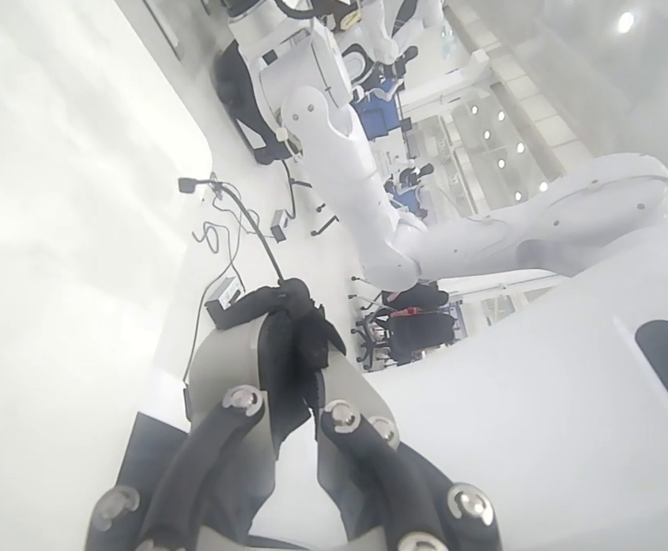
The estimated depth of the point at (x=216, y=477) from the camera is 6.5 cm.
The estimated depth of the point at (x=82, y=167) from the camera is 40.0 cm.
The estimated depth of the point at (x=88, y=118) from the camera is 43.1 cm.
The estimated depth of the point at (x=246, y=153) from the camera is 250.3 cm.
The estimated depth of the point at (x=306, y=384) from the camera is 10.7 cm.
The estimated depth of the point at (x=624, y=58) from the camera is 505.0 cm.
